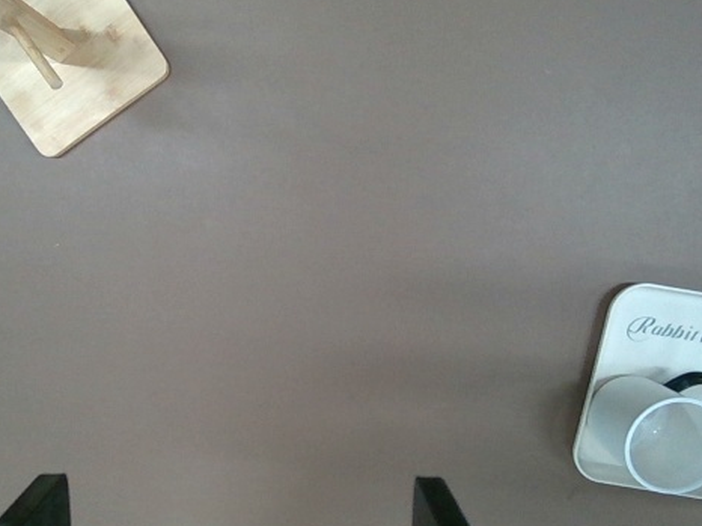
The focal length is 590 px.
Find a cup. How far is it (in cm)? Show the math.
Pixel: (669, 436)
Opposite edges: (659, 383), (659, 492)
Apparent size = 492 - 383 = 109 px
True size ~ 10.2 cm
Depth = focal length * true size / apparent size = 590 * 10.2 / 109 = 55.2 cm
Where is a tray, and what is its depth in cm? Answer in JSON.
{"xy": [666, 333], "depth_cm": 60.9}
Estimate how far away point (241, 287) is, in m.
0.620
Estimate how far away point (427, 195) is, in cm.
60.0
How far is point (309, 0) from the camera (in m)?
0.575
